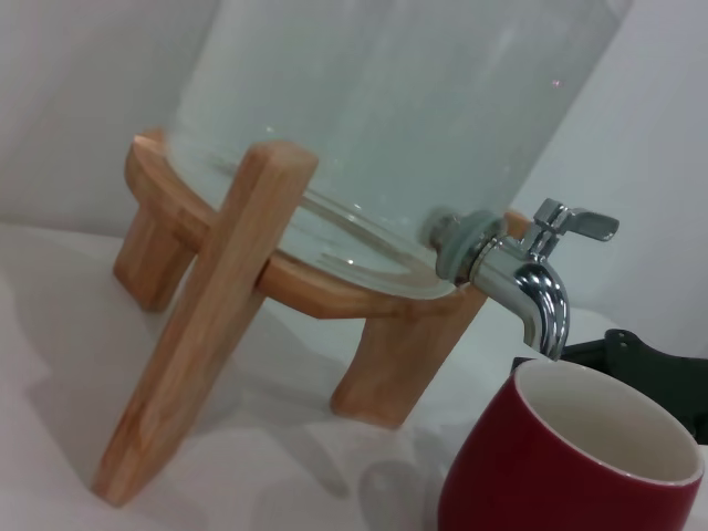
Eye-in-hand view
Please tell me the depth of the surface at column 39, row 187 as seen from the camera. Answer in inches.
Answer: Estimated at 14.7 inches.
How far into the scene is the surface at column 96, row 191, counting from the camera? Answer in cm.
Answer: Around 39.3 centimeters.
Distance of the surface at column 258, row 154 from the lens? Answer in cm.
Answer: Its depth is about 19.2 centimeters.
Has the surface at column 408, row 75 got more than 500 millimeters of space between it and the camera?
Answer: No
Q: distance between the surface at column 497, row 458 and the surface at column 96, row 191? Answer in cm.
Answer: About 27.2 centimeters.
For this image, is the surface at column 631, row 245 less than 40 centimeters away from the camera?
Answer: No
